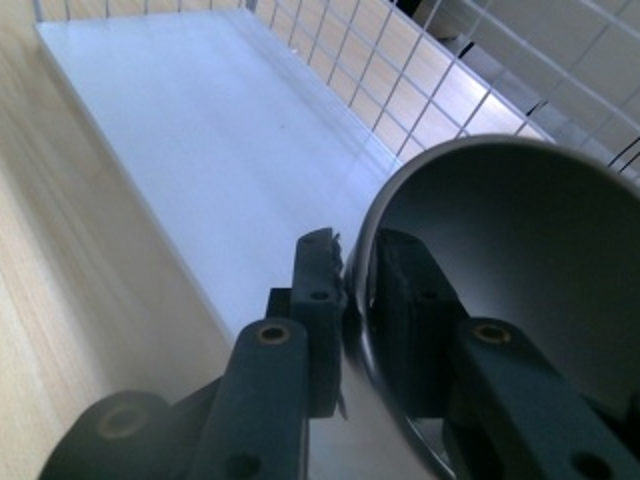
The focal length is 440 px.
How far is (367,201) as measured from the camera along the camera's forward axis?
9.76 inches

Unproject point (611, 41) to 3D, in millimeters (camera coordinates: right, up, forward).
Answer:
(885, 606, 1316)

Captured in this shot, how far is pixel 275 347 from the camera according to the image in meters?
0.067

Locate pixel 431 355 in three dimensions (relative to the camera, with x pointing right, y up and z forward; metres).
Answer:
(0.020, -0.021, 0.079)

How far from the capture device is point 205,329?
0.191 m

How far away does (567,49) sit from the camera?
56.28 inches

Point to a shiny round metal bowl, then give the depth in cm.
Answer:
(573, 301), 16.2 cm

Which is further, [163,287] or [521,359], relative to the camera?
[163,287]

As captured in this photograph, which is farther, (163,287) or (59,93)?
(59,93)

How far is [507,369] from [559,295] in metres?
0.122

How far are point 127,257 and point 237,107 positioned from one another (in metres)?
0.116

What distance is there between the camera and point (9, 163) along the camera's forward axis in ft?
0.696

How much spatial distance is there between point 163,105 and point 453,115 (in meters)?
0.225

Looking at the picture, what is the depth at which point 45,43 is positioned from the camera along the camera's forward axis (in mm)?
250

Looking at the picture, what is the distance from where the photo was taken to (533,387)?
5.8cm

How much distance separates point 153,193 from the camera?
20.8 cm

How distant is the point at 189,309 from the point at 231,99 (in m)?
0.138

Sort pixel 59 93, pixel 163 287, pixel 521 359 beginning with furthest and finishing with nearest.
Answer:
pixel 59 93, pixel 163 287, pixel 521 359
